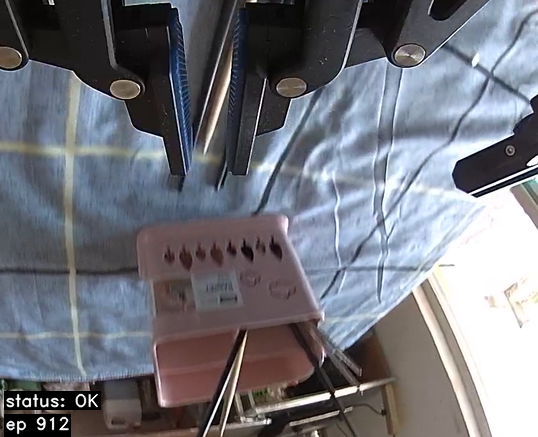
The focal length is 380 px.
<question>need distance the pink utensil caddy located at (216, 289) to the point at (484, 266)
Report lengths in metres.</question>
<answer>3.10 m.</answer>
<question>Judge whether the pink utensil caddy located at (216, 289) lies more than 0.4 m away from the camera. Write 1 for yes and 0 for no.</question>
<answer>0</answer>
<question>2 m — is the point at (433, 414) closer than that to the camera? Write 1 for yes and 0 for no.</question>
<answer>1</answer>
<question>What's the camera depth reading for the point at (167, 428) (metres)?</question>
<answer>1.40 m.</answer>
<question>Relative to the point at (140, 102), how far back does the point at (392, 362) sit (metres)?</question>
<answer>1.50 m.</answer>
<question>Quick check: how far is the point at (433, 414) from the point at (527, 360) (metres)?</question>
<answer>2.43 m.</answer>
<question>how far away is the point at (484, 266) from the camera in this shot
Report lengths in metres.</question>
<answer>2.79 m.</answer>
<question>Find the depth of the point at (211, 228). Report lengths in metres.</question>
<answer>0.35 m.</answer>
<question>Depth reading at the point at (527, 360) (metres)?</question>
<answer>2.87 m.</answer>
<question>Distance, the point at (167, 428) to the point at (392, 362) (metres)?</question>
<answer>1.03 m.</answer>
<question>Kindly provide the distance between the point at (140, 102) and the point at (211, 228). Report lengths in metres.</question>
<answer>0.26 m.</answer>
